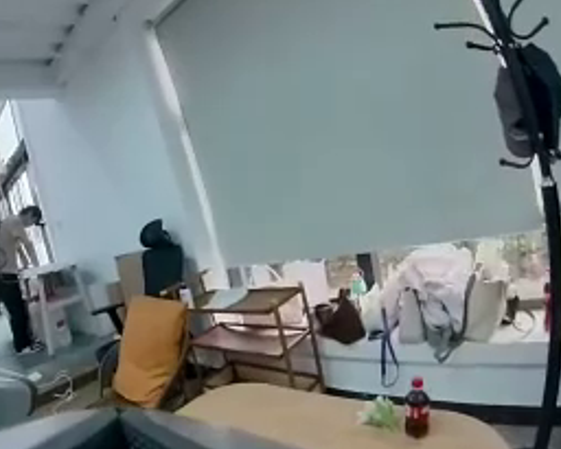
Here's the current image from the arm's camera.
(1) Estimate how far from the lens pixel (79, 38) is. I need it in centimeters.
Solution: 214
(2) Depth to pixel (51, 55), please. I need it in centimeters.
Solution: 232
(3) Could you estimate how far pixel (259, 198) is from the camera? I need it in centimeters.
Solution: 204
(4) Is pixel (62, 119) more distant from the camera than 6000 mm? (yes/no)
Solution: No.
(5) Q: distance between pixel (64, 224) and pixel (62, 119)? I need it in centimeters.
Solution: 113
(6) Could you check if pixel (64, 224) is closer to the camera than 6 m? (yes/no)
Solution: Yes.
